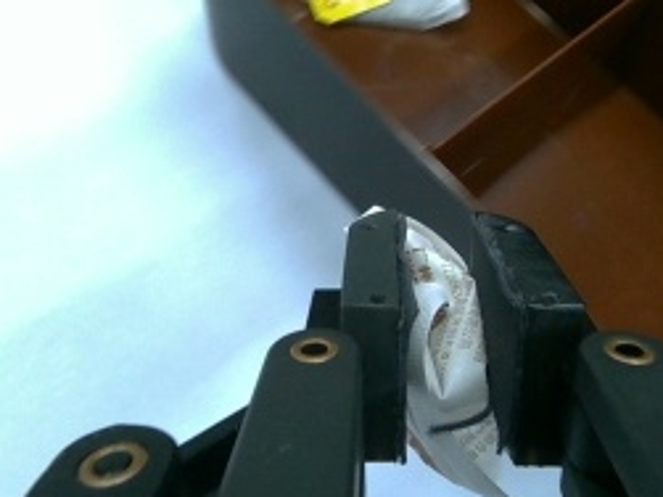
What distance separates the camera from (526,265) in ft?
0.27

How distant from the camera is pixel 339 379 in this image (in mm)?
66

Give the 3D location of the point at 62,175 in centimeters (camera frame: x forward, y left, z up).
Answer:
(20.3, 9.1, 2.5)

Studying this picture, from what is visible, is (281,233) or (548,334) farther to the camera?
(281,233)

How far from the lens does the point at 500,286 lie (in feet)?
0.27

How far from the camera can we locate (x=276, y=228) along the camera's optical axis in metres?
0.20

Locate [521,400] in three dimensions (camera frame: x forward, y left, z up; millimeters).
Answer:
(76, -26, -21)

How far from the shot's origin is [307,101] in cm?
17.7

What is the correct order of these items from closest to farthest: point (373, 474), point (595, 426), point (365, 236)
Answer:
point (595, 426) → point (365, 236) → point (373, 474)

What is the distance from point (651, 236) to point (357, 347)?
0.576 ft

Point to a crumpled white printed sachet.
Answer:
(442, 331)

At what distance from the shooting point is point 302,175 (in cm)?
20.8

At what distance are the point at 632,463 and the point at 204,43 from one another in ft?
0.70

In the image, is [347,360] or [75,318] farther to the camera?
[75,318]

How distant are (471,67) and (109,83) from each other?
138 mm

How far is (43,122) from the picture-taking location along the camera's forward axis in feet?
0.69

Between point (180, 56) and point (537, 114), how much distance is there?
0.14m

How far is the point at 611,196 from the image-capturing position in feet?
0.68
